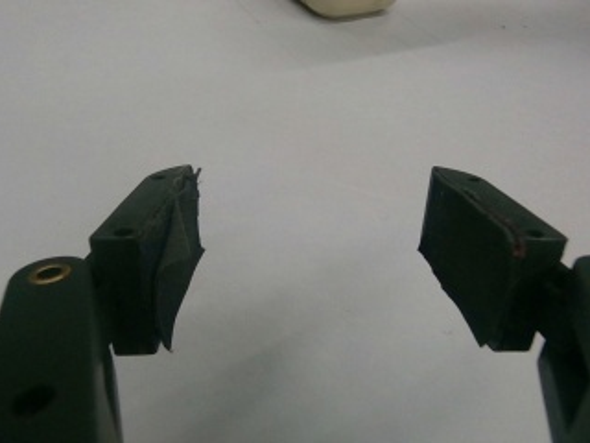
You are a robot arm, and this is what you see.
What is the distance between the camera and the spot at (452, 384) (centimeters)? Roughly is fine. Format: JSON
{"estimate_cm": 14}
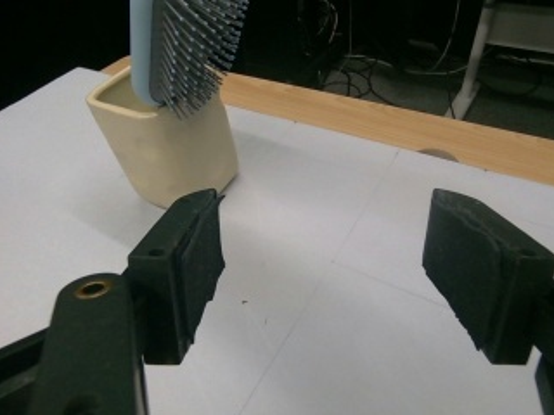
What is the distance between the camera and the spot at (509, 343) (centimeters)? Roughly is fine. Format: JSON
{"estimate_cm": 7}
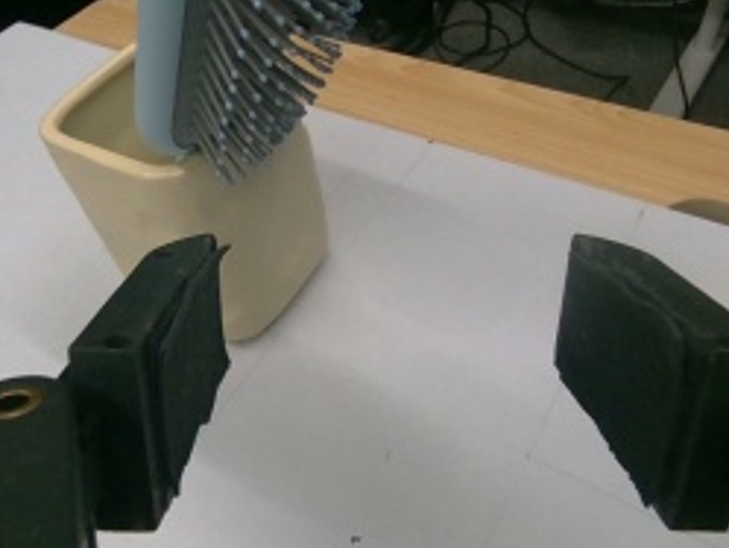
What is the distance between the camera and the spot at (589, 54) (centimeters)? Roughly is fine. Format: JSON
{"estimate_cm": 153}
